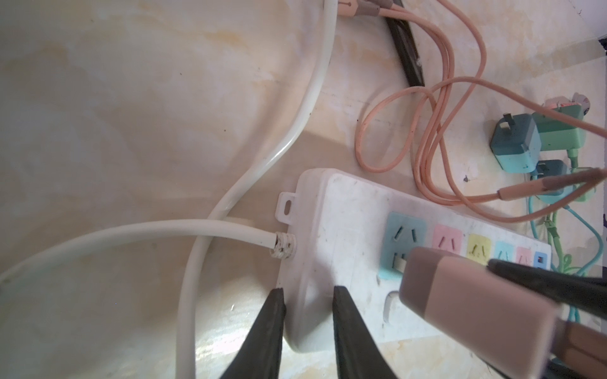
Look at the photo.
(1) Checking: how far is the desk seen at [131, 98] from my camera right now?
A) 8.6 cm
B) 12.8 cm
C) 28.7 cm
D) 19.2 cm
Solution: A) 8.6 cm
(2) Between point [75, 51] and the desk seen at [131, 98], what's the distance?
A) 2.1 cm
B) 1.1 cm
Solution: A) 2.1 cm
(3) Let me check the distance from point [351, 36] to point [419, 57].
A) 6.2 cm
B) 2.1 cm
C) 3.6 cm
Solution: A) 6.2 cm
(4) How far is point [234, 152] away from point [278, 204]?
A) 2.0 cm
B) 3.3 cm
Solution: B) 3.3 cm
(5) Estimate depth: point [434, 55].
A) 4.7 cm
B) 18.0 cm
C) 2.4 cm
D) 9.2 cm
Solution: B) 18.0 cm
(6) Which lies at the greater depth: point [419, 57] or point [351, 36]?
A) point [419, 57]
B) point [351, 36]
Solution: A) point [419, 57]
